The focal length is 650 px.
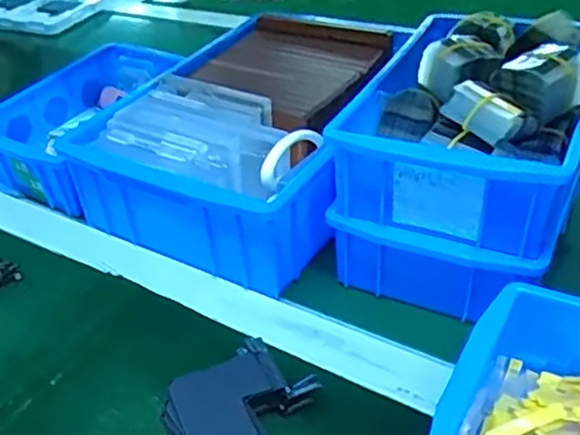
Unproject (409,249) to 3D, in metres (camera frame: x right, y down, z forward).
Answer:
(0.072, 0.021, 0.413)

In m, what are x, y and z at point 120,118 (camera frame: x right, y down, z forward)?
(-0.138, -0.080, 0.523)

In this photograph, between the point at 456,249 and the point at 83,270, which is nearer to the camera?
the point at 456,249

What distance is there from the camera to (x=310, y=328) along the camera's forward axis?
1.379 ft

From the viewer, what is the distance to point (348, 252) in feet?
1.45

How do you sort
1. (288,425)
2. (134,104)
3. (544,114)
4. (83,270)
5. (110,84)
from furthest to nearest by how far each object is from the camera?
(110,84) > (134,104) > (83,270) > (544,114) > (288,425)

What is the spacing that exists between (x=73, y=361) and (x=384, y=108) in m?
0.26

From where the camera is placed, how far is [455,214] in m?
0.39

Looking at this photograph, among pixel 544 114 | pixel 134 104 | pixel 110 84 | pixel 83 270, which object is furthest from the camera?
pixel 110 84

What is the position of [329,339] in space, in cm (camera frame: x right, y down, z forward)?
(2.4, 7.8, 41.3)

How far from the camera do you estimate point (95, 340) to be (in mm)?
422

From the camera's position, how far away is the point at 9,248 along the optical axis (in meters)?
0.50

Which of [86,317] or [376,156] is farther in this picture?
[86,317]

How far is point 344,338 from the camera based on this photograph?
0.42 metres

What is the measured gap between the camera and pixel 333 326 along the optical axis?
42.6 centimetres

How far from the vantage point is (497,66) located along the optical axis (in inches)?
16.72

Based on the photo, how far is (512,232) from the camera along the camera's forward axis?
37.2 cm

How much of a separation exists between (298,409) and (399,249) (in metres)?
0.12

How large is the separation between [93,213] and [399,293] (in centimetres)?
25.0

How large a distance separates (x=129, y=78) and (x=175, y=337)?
342 millimetres

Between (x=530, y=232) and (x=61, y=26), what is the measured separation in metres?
0.81

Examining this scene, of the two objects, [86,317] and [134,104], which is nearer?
[86,317]

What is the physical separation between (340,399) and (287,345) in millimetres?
46
